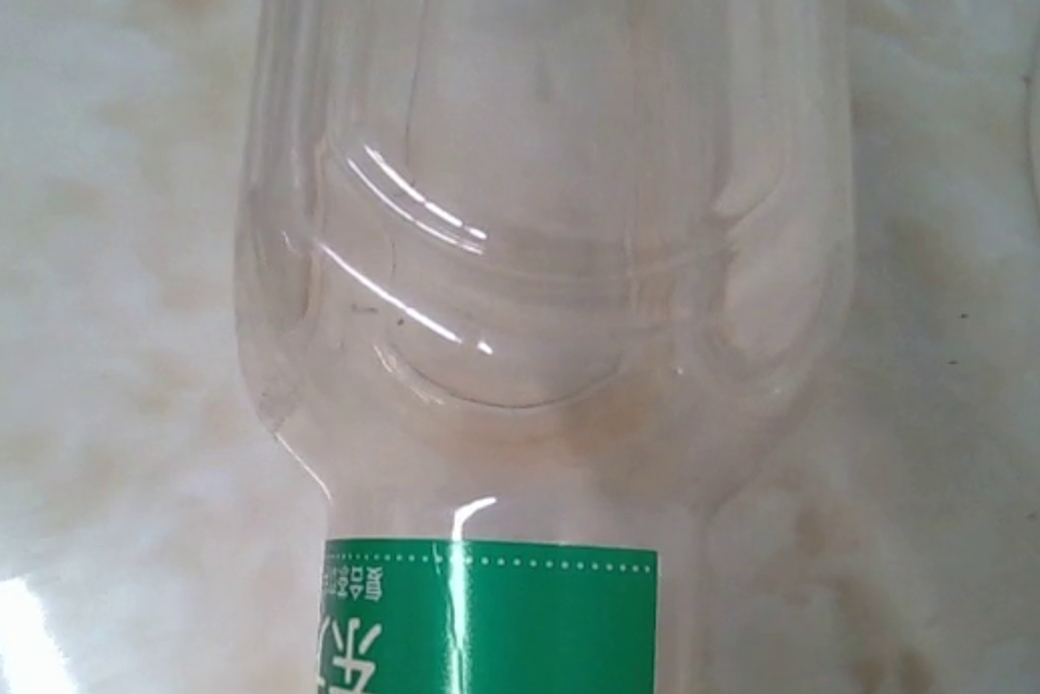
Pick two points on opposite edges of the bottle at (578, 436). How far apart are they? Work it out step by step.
True size: about 11.0 cm
Opposite edges: (280, 436), (773, 436)
Apparent size = 773 - 280 = 493 px
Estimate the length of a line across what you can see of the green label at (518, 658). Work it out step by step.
True size: about 3.3 cm
Opposite edges: (318, 651), (654, 663)
Apparent size = sqrt((654 - 318)^2 + (663 - 651)^2) = 336 px
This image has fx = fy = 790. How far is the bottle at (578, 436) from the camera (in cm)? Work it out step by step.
Depth = focal length * true size / apparent size = 790 * 11.0 / 493 = 17.6 cm
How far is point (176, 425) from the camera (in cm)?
17.6
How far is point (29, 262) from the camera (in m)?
0.18
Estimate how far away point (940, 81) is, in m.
0.20
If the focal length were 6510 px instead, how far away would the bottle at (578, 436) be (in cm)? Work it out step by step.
Depth = focal length * true size / apparent size = 6510 * 11.0 / 493 = 145.3 cm
